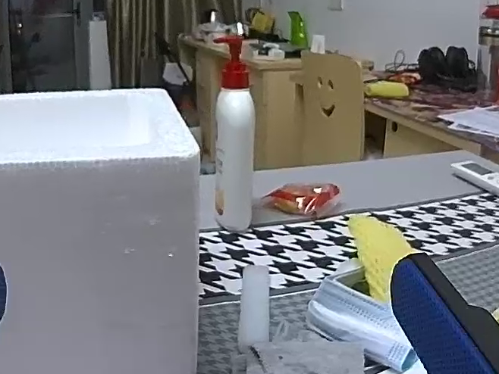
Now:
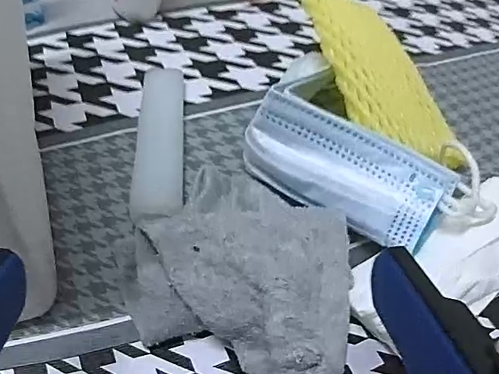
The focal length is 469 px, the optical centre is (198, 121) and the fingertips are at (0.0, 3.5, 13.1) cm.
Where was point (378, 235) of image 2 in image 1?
[381, 358]
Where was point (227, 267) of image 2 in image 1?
[297, 366]
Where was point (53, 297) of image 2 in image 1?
out of view
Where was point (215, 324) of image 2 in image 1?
out of view
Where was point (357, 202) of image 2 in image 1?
[371, 340]
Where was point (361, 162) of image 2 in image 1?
[375, 319]
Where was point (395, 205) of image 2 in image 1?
[393, 342]
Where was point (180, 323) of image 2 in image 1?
out of view
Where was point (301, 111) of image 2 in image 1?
[343, 292]
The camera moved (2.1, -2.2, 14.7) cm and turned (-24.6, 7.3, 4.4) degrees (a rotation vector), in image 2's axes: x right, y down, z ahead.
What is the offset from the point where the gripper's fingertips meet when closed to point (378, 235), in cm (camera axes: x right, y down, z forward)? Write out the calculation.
Same point in image 1: (381, 358)
Lens distortion: too large to triangulate
Depth ~ 16.7 cm
Right of the camera ~ 6.9 cm
Down from the camera ~ 4.4 cm
From the fingertips = (right, down, depth) - fingertips = (6.9, 4.4, 16.7) - (0.0, 3.5, 13.1) = (6.9, 0.9, 3.6) cm
Between the fingers? no
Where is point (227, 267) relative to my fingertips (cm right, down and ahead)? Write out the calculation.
Same point in image 1: (297, 366)
Lens distortion: too large to triangulate
Depth ~ 14.5 cm
Right of the camera ~ 0.9 cm
Down from the camera ~ 4.7 cm
From the fingertips = (right, down, depth) - fingertips = (0.9, 4.7, 14.5) - (0.0, 3.5, 13.1) = (0.9, 1.2, 1.4) cm
Between the fingers? maybe
